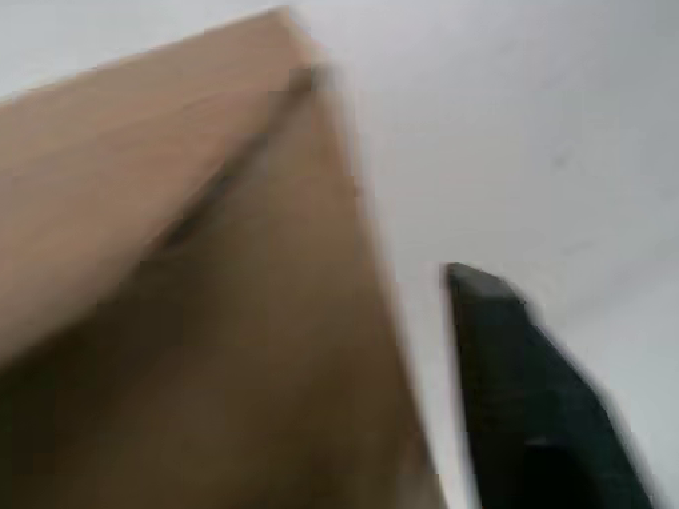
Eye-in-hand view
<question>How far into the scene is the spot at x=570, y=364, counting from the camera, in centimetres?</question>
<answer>7.0cm</answer>
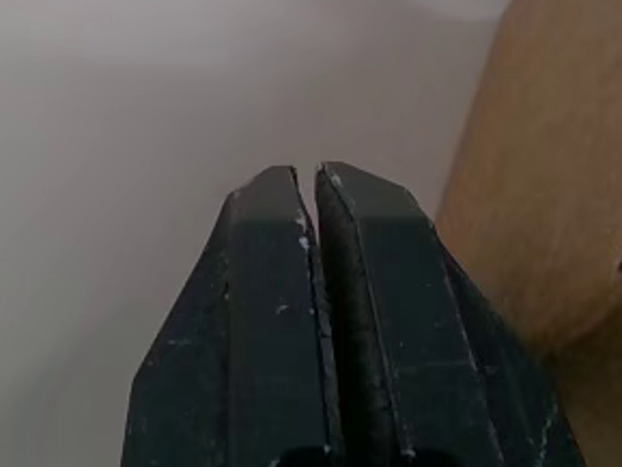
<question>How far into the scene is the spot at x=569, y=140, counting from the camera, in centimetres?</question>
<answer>9.1cm</answer>
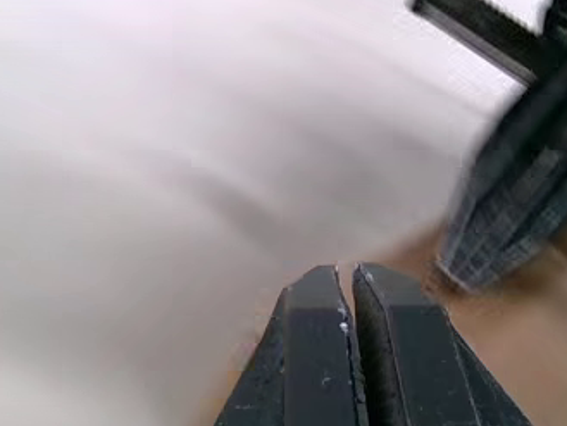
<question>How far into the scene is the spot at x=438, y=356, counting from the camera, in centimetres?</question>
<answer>6.9cm</answer>
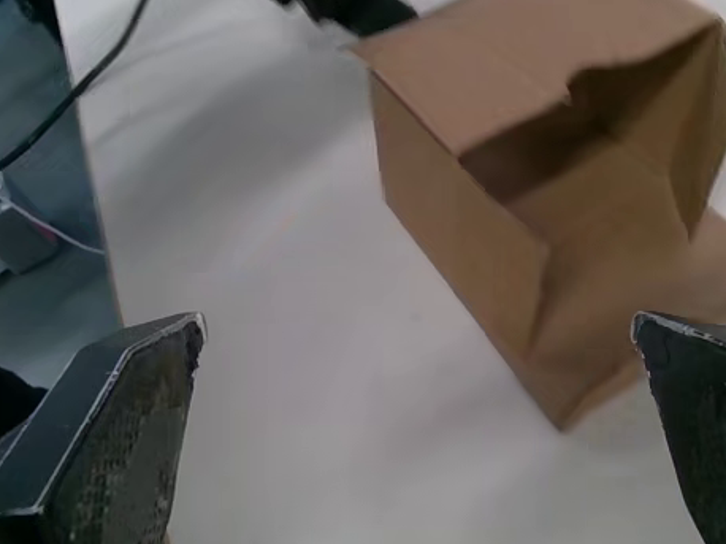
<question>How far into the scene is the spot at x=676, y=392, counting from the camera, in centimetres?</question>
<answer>8.9cm</answer>
